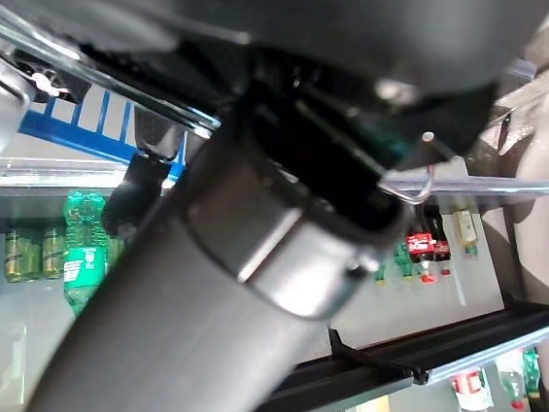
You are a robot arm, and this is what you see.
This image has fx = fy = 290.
Depth order question: does point (482, 154) come after point (460, 285) going away from the camera? Return a boolean. True
What's the distance from my viewpoint to point (529, 210)? 118.0 centimetres.
At what distance from the camera does point (535, 402) appear? 97.3 centimetres.
Which one is more distant from the lens: point (515, 186) or point (539, 156)? Point (539, 156).
